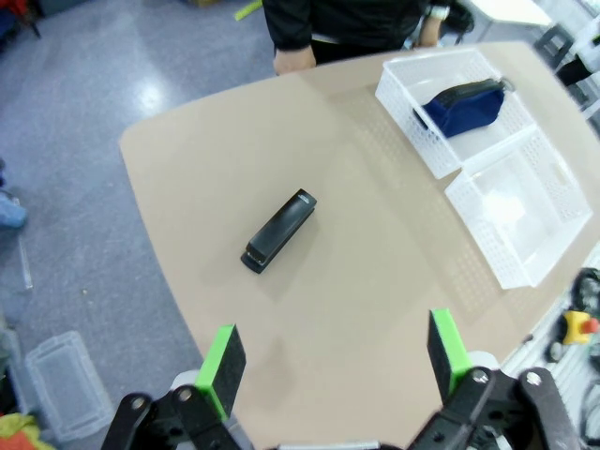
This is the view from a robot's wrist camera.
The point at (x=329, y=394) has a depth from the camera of 39.1 cm.
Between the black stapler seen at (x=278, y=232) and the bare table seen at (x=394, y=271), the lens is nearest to the black stapler.
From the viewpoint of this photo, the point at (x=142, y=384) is 110.4 cm away.
